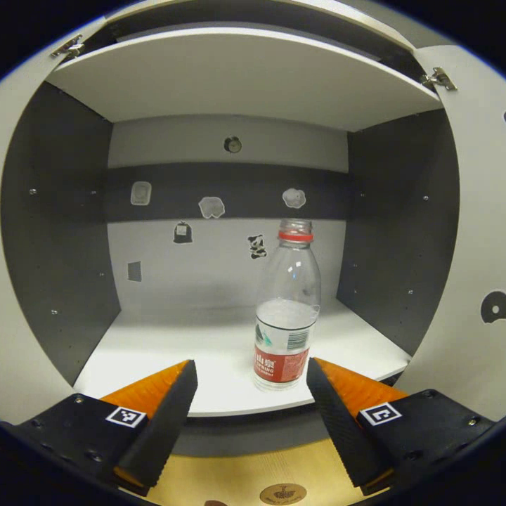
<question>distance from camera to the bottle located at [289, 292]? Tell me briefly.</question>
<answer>The z-distance from the camera to the bottle located at [289, 292] is 202 millimetres.</answer>
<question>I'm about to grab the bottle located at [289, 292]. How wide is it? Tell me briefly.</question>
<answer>The bottle located at [289, 292] is approximately 61 millimetres in width.</answer>
